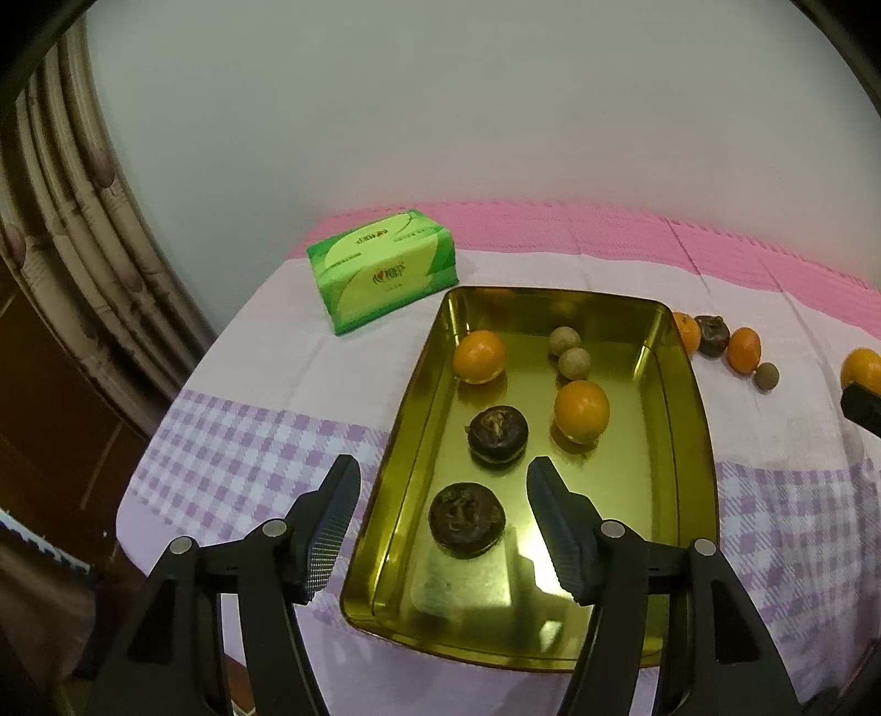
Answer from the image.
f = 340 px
With y growing downward, would a filter keeping objects whose y is smaller than the y of the green tissue pack keep the dark brown round fruit at column 466, row 518?
No.
At the same range, which of the green tissue pack or the small orange at column 478, row 359 would return fewer points to a depth camera?
The small orange.
To fill a windowsill from end to end, which would you need a smaller number of, the small orange at column 478, row 359 or the green tissue pack?
The green tissue pack.
A scanner reads this picture one horizontal line at a time, beginning with the top line. Which of the dark brown round fruit at column 466, row 518 or the small orange at column 478, row 359 does it reach first?
The small orange.
